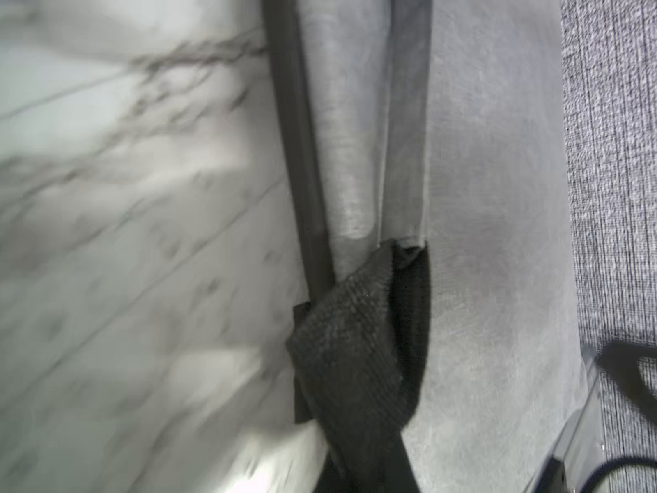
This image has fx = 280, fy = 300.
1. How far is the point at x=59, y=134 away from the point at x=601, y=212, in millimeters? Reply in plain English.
Going straight from the point at x=59, y=134 to the point at x=601, y=212 covers 527 mm.
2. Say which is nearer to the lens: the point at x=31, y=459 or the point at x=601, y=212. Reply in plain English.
The nearer to the camera, of the point at x=31, y=459 and the point at x=601, y=212, is the point at x=31, y=459.
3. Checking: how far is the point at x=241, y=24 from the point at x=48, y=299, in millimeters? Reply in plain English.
The point at x=48, y=299 lies at a distance from the point at x=241, y=24 of about 89 mm.
